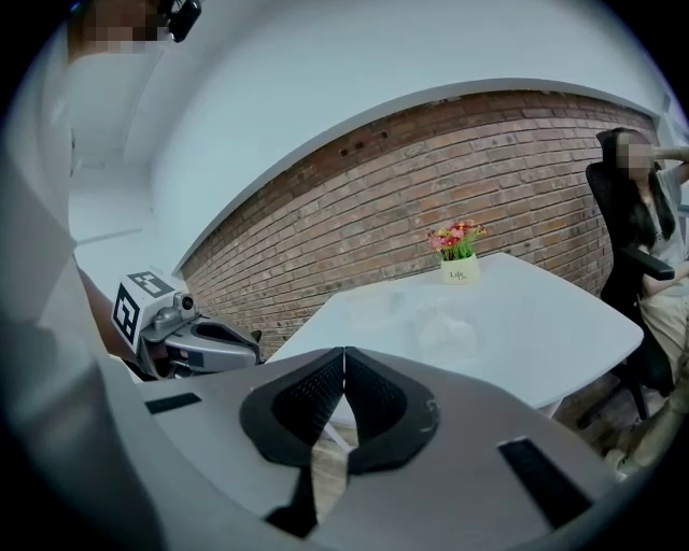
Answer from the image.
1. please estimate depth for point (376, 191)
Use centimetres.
65.3
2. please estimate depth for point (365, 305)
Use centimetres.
46.3
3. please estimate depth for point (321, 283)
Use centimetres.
87.1
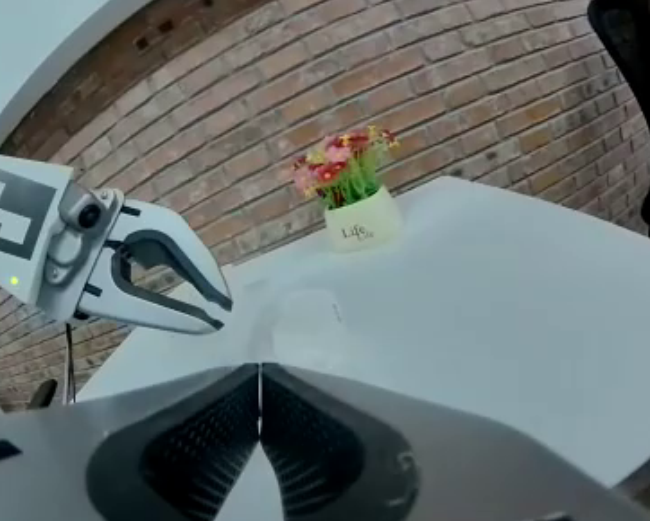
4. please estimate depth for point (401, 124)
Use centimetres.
59.7
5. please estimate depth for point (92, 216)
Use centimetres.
13.6
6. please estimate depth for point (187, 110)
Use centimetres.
53.1
